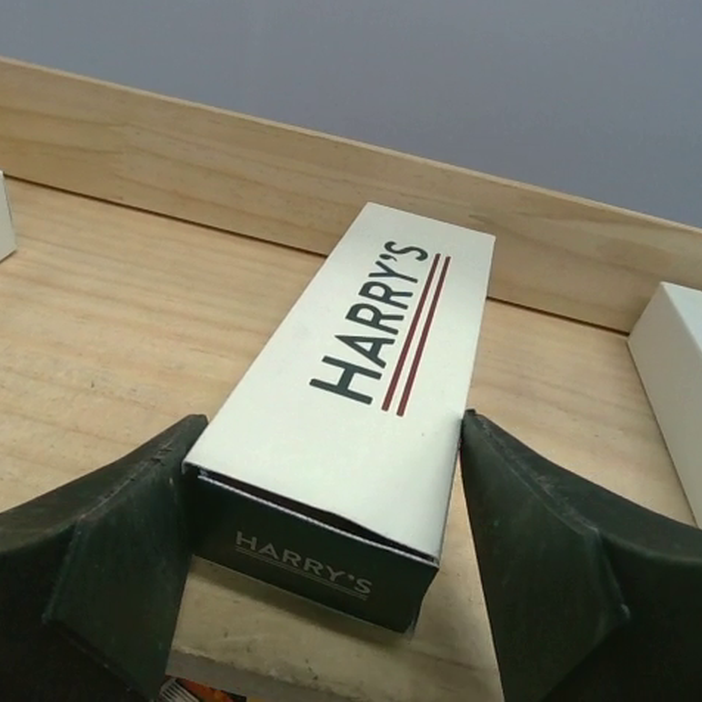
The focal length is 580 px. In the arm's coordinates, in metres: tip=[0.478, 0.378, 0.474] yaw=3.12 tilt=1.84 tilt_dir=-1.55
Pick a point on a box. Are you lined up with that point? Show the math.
Box: at (325, 459)
Where the gripper would land, going straight down: (334, 429)
Error right in the image ≈ -0.003 m
Error up in the image ≈ -0.021 m
Image right, in the arm's axes = (cos(yaw), sin(yaw)) = (cos(3.12), sin(3.12)) = (-1.000, 0.022)
Image up, in the arm's axes = (-sin(yaw), cos(yaw)) = (-0.022, -1.000)
Move = error right × image right + error up × image up = -0.003 × (-1.000, 0.022) + (-0.021) × (-0.022, -1.000) = (0.003, 0.021) m
Target = tip + move = (0.478, 0.378) + (0.003, 0.021) = (0.481, 0.399) m
Distance to move = √(0.003² + 0.021²) = 0.021 m
Lined up (within 0.02 m)? 0.021 ≥ 0.02, so no
